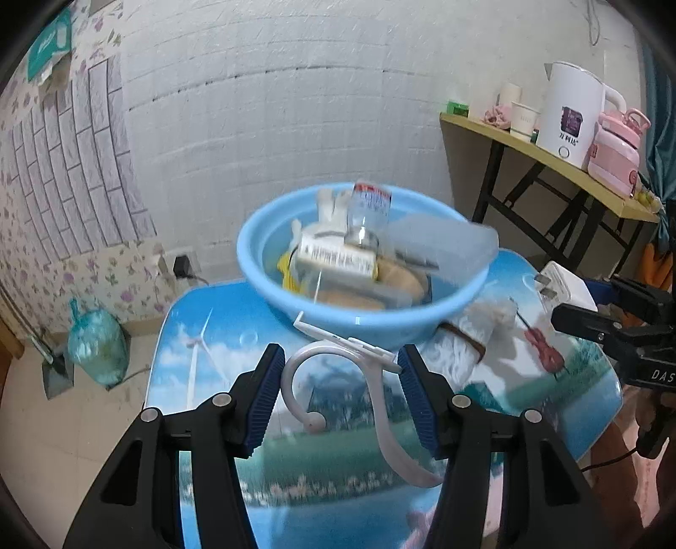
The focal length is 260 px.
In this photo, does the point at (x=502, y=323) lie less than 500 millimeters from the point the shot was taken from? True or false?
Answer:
true
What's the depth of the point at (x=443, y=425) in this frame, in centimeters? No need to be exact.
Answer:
7
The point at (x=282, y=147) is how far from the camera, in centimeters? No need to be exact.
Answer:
61
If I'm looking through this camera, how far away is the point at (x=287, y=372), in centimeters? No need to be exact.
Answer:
12
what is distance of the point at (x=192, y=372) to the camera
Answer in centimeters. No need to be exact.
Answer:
23
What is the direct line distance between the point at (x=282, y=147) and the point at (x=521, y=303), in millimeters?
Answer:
639
